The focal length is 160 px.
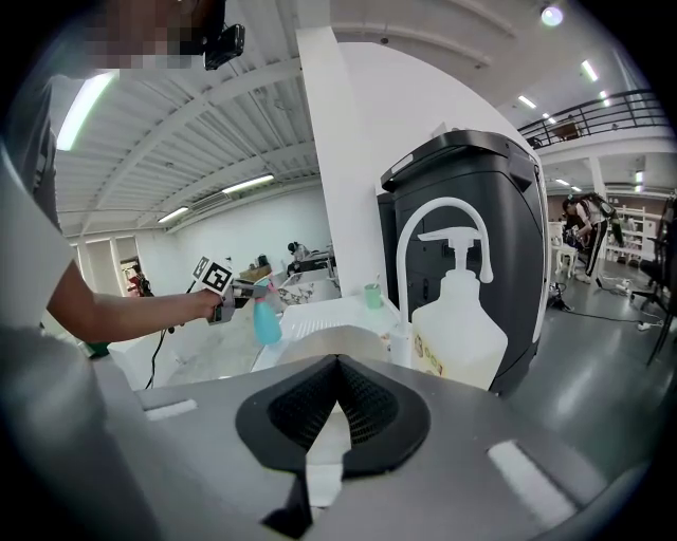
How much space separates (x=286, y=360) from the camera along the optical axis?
422 mm

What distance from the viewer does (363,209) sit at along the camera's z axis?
28.16 inches

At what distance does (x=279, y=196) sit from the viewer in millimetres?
3960

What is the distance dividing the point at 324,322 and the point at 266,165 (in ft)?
10.750

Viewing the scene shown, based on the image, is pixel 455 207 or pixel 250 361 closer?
pixel 455 207

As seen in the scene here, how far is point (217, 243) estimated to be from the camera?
4.133m

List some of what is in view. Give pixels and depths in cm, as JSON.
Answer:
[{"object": "spray bottle", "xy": [264, 321], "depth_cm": 44.3}]

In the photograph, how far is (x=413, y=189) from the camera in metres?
0.531

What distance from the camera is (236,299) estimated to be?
1.258 ft

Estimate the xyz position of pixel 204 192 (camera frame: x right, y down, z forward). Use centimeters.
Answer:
(-332.9, -204.6, 301.9)

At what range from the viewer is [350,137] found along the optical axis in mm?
625

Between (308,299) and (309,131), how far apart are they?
2.762 meters

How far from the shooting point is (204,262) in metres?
0.305

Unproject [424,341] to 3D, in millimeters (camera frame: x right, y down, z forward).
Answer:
(92, 72, 152)

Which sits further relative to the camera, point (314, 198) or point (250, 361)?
point (314, 198)

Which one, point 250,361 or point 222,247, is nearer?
point 250,361

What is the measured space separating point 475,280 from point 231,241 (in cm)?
531.5

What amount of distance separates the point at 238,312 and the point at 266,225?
2466 mm
